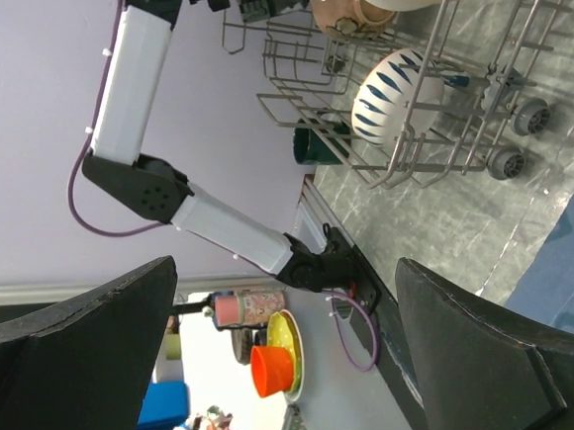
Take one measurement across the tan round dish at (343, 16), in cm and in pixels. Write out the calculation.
Actual size ≈ 10.6 cm
Edge pixels: (313, 12), (394, 12)
Size in pixels = 394 − 313 = 81 px
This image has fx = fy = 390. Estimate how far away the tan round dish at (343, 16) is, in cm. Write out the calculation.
Depth = focal length × actual size ÷ size in pixels = 390 × 10.6 ÷ 81 = 51.0 cm
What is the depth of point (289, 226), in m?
0.991
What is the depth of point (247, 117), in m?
0.804
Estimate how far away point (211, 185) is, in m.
0.860
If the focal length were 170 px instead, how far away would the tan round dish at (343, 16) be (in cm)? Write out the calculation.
Depth = focal length × actual size ÷ size in pixels = 170 × 10.6 ÷ 81 = 22.2 cm
